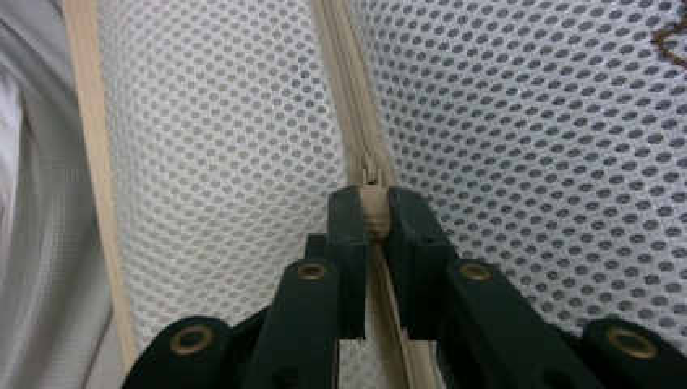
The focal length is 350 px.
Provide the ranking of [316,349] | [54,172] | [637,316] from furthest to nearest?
[54,172] → [637,316] → [316,349]

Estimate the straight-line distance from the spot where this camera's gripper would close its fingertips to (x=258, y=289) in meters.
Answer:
0.044

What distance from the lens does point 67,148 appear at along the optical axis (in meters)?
0.231

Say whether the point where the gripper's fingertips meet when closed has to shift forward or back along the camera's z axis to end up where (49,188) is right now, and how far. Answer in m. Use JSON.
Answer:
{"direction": "forward", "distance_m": 0.105}

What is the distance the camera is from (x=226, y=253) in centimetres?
11.9

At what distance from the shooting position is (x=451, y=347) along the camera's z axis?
0.066 m

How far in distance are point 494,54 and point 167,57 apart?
0.366 feet

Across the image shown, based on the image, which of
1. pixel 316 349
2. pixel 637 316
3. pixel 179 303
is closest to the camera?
pixel 316 349

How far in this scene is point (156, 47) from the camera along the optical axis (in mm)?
128

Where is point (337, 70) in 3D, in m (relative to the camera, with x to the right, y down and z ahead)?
(-0.002, -0.043, 0.122)

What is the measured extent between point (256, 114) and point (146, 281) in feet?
0.228

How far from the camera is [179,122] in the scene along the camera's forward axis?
0.123 metres

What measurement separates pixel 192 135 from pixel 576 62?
122 mm

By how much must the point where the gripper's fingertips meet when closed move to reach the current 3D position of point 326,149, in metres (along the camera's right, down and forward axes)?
(-0.014, -0.022, 0.007)

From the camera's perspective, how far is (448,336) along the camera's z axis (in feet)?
0.220

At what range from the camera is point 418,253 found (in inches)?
2.73

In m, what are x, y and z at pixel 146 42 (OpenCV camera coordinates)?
(-0.072, -0.056, 0.129)

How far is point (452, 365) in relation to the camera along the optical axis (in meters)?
0.064

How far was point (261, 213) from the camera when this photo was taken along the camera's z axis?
0.120m

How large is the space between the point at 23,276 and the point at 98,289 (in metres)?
0.038

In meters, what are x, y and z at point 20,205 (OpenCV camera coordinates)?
(-0.185, 0.006, 0.201)

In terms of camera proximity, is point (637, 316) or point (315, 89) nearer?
point (637, 316)

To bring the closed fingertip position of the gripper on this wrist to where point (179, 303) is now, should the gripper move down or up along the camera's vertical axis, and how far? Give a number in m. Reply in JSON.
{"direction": "down", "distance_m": 0.030}

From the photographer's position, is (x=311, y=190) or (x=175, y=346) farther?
(x=311, y=190)

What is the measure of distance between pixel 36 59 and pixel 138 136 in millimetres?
211

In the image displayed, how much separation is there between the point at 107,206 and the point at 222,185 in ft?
0.182
